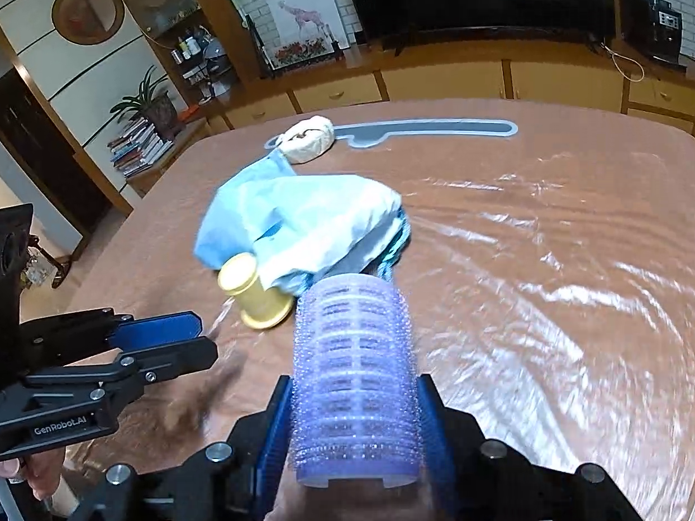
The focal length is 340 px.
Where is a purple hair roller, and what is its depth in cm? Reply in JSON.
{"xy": [354, 381], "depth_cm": 9.9}
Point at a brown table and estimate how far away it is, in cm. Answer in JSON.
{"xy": [597, 291], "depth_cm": 15.3}
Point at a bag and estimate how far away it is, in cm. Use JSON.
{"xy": [306, 229], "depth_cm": 17.2}
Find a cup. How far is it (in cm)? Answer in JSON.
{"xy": [253, 294], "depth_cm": 17.8}
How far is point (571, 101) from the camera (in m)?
1.111
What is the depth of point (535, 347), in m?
0.150
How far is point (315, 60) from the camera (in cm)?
147.4
